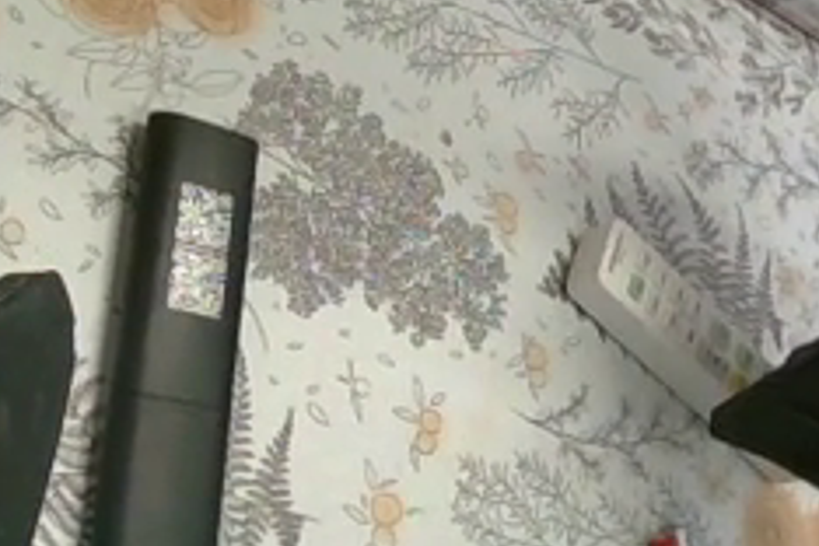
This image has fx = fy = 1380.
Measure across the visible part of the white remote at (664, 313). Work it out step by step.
Actual size ≈ 4.0 cm
Edge pixels: (630, 350), (693, 283)
Apparent size = √((693 - 630)² + (350 - 283)²) = 92 px
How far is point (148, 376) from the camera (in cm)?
40.3
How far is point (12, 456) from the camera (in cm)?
13.2
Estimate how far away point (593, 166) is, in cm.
58.4
